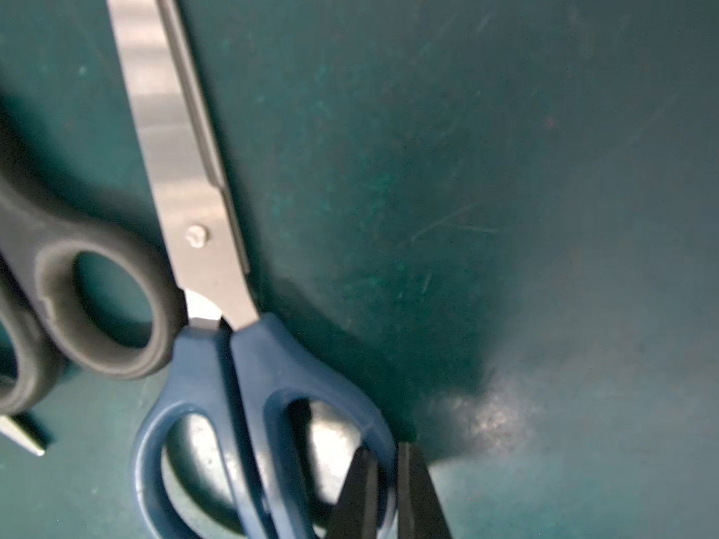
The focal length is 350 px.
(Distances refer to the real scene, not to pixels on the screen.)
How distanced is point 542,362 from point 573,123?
5.4cm

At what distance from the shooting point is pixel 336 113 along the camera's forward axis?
79 mm

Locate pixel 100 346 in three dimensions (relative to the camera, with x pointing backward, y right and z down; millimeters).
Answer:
(-90, -65, 18)

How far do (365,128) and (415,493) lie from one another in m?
0.074

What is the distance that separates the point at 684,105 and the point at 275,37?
0.088 metres

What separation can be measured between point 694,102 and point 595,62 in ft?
0.076

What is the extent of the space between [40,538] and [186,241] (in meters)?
0.113

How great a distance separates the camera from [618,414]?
9.3 cm

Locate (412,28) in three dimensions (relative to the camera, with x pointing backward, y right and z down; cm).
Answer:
(-7.4, 1.1, -4.7)

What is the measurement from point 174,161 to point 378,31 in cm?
5.0

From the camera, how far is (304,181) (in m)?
0.083

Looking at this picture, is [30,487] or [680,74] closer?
[680,74]

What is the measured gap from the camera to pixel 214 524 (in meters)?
0.110

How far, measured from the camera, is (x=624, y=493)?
0.324 ft

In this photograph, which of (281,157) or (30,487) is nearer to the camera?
(281,157)

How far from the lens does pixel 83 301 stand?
9.3 cm

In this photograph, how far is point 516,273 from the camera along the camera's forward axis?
0.279ft

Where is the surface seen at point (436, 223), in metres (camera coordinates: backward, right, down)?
(-0.083, 0.018, -0.010)

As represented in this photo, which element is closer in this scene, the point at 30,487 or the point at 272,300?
the point at 272,300

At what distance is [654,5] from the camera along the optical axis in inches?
2.76

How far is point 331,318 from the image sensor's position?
9.1 centimetres
